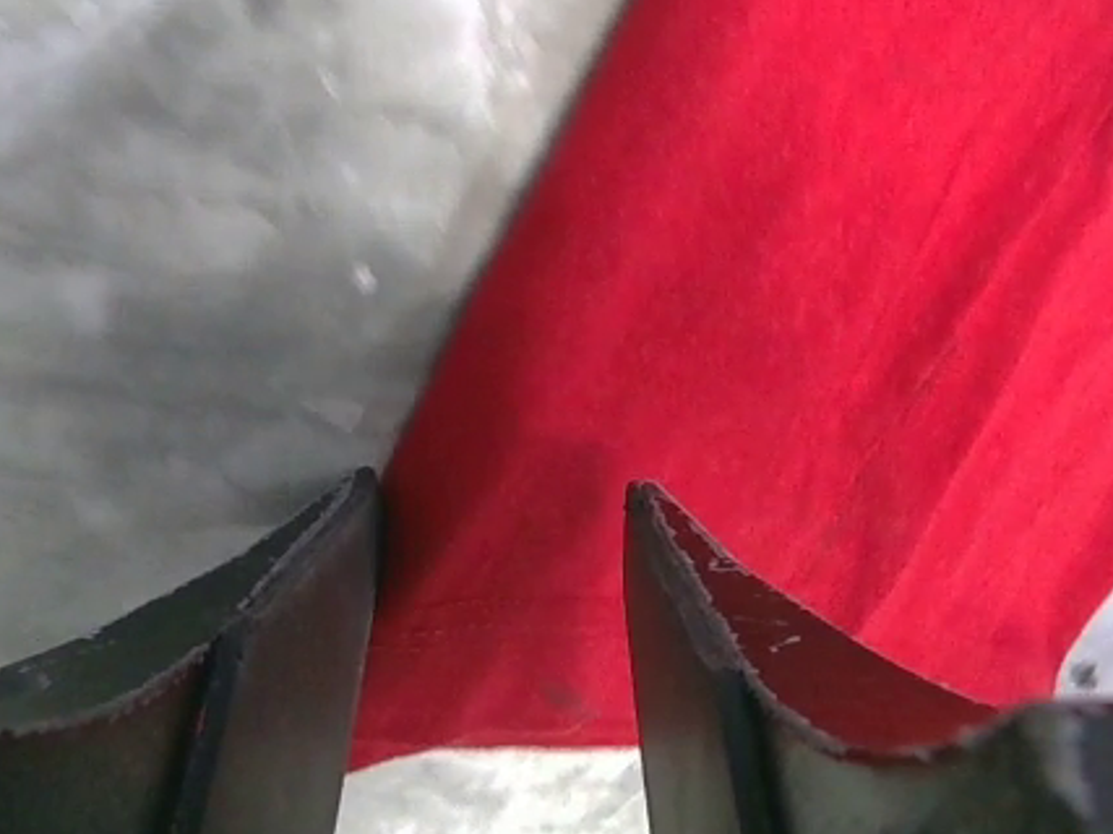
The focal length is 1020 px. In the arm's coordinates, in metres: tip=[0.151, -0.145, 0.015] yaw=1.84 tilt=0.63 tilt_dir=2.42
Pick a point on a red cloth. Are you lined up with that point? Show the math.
Red cloth: pixel (952, 186)
Going straight down, the gripper lands at: (471, 471)
Offset right in the image ≈ 0.098 m
Offset up in the image ≈ 0.027 m
Image right, in the arm's axes = (cos(yaw), sin(yaw)) = (cos(1.84), sin(1.84)) = (-0.266, 0.964)
Image up, in the arm's axes = (-sin(yaw), cos(yaw)) = (-0.964, -0.266)
Move = offset right × image right + offset up × image up = 0.098 × (-0.266, 0.964) + 0.027 × (-0.964, -0.266) = (-0.052, 0.087) m
Goal = tip + move = (0.151, -0.145) + (-0.052, 0.087) = (0.099, -0.058) m
Length of the move = √((-0.052)² + 0.087²) = 0.101 m
Lined up (within 0.02 m)? 0.101 ≥ 0.02, so no
